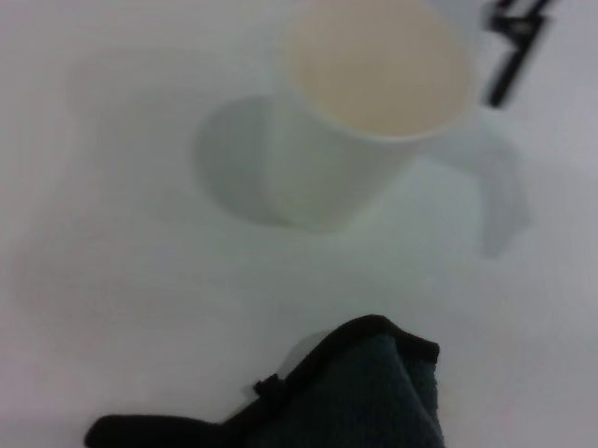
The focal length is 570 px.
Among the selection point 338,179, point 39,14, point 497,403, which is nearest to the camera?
point 338,179

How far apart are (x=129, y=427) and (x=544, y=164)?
234mm

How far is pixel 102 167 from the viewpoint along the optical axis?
0.786 feet

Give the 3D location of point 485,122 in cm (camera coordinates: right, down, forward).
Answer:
(9.8, -5.3, 30.4)

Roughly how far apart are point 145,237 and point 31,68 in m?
0.097

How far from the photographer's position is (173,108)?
0.861ft

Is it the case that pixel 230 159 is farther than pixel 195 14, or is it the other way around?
pixel 195 14

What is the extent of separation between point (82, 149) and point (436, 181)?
0.162 metres

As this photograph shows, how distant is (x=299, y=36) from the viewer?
7.61 inches

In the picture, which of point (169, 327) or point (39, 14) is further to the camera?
point (39, 14)

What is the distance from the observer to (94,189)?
0.234m

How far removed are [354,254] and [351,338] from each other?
40 mm

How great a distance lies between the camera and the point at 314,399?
0.688 feet

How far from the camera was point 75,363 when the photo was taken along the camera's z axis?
0.201 meters

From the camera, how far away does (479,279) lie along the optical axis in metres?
0.257

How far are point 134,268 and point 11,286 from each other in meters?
0.043

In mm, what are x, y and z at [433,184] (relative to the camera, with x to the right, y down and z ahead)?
(65, -19, 277)

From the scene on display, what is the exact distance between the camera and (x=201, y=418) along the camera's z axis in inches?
7.97

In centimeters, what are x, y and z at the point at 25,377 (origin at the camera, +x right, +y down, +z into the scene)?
(-9.3, 5.2, 19.5)

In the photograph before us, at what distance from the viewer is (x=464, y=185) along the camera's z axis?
11.06 inches

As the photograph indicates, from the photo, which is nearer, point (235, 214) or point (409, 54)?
point (409, 54)

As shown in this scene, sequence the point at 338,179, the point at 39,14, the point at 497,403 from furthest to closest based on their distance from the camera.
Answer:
the point at 39,14 → the point at 497,403 → the point at 338,179

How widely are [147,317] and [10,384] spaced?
0.049 m
